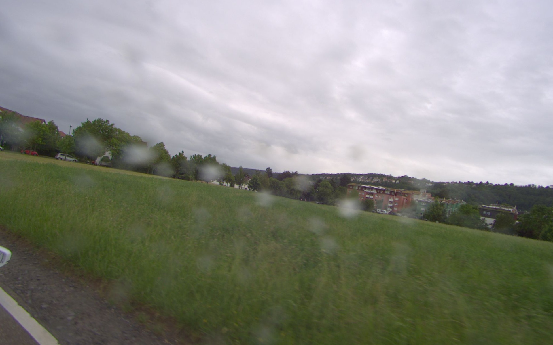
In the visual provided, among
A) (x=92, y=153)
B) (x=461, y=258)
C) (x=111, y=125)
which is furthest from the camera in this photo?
(x=111, y=125)

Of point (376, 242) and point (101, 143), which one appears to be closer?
point (376, 242)

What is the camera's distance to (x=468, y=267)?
6.46 m

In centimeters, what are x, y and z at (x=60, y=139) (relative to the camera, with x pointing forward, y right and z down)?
(7264, -5566, -1017)

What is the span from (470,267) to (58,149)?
9036 cm

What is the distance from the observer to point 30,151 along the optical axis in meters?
59.9

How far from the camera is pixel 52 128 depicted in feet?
233

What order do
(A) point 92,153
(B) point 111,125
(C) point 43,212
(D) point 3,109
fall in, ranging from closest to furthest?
(C) point 43,212 < (A) point 92,153 < (B) point 111,125 < (D) point 3,109

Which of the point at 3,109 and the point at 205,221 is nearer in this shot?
the point at 205,221

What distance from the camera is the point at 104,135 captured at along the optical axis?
6570 cm

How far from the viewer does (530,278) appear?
19.5 feet

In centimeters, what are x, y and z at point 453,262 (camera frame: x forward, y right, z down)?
(657, 405, 183)

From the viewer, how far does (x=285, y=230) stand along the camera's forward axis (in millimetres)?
7105

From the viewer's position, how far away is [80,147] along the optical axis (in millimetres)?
62475

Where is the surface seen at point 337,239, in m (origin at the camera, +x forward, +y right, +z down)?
(7.63, 1.62, 1.53)

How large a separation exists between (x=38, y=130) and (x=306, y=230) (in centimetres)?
7069

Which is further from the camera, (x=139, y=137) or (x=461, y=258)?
(x=139, y=137)

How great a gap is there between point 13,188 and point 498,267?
11.7 meters

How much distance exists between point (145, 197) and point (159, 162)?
68611 millimetres

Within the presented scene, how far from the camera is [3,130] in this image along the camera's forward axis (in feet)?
213

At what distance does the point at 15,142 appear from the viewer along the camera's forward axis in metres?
68.8

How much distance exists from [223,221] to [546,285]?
685cm

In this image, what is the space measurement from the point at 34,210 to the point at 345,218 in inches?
610
